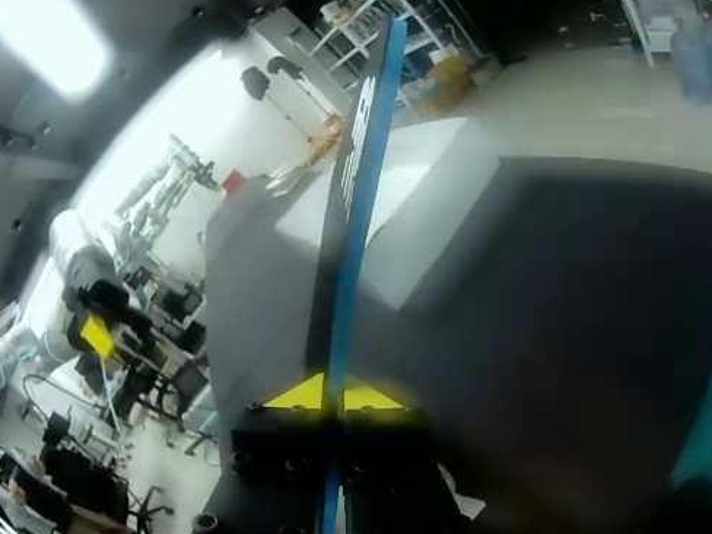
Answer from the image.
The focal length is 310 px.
How far does the spot at (311,44) lie from the point of view of this shot? Roughly 14 feet.
How far does the spot at (511,277) lie from the point of view of this shot? Roughly 1 foot.
How far does the spot at (321,118) lie from the point of view of this shot? Roughly 15 feet.
How far does the spot at (203,231) lie from the point of view of this shot? Roughly 13 feet.
How far does the spot at (378,2) lie from the point of view of this shot? Roughly 8 feet.
